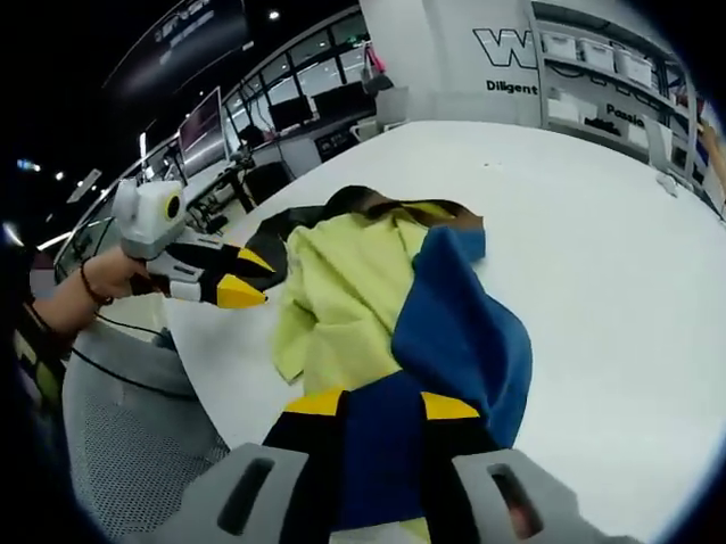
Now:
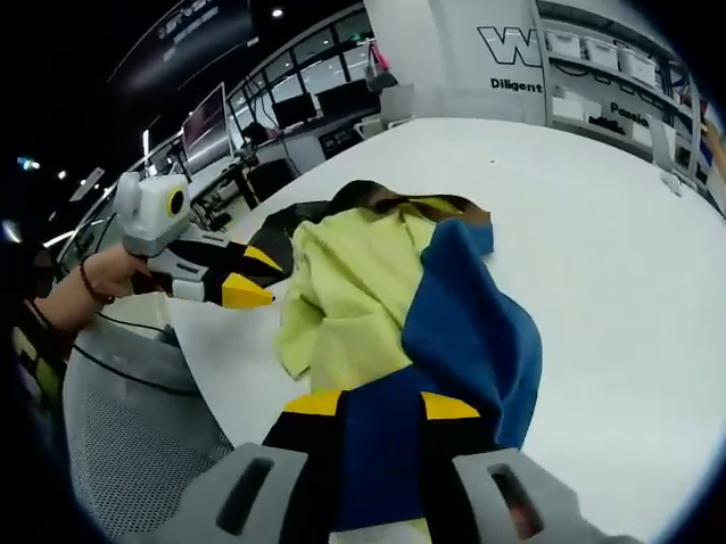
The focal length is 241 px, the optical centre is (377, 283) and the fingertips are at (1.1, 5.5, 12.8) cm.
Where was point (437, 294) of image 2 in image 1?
[427, 300]
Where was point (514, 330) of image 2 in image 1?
[504, 337]
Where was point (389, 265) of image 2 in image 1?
[381, 271]
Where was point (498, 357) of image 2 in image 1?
[488, 364]
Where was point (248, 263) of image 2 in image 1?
[242, 264]
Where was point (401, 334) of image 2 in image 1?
[390, 340]
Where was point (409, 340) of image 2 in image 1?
[398, 347]
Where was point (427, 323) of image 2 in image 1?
[416, 330]
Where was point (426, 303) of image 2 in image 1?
[415, 309]
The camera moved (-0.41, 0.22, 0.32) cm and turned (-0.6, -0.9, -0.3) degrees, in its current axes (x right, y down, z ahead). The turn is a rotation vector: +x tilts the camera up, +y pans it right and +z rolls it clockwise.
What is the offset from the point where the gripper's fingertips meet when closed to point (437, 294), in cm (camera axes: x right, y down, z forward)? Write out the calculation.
In image 1: (427, 300)
Lens distortion: small
With the camera's turn undone = (427, 300) rotated by (0.6, 0.9, 0.3) degrees = (431, 298)
Shift in x = 431 - 437 = -6 px, too small to triangulate
Depth: about 17.2 cm
Right of the camera = (x - centre x) * depth / focal length = (437 - 377) * 17.2 / 241 = 4.3 cm
Down from the camera = (y - centre y) * depth / focal length = (294 - 283) * 17.2 / 241 = 0.8 cm
From the fingertips = (right, down, depth) - fingertips = (4.3, 0.8, 17.2) - (1.1, 5.5, 12.8) = (3.2, -4.7, 4.4) cm
Would closing now pinch that exact spot? no
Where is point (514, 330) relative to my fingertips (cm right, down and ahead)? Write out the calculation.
In image 1: (504, 337)
Lens distortion: too large to triangulate
Depth: about 13.4 cm
Right of the camera: about 8.8 cm
Down from the camera: about 3.0 cm
From the fingertips = (right, down, depth) - fingertips = (8.8, 3.0, 13.4) - (1.1, 5.5, 12.8) = (7.7, -2.5, 0.6) cm
Would closing now pinch that exact spot? no
